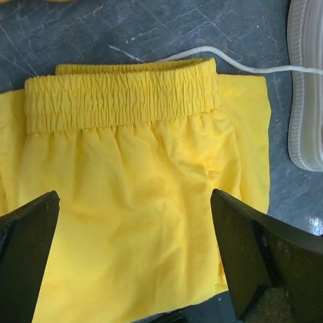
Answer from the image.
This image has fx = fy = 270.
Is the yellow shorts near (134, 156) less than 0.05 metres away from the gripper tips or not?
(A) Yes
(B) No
(B)
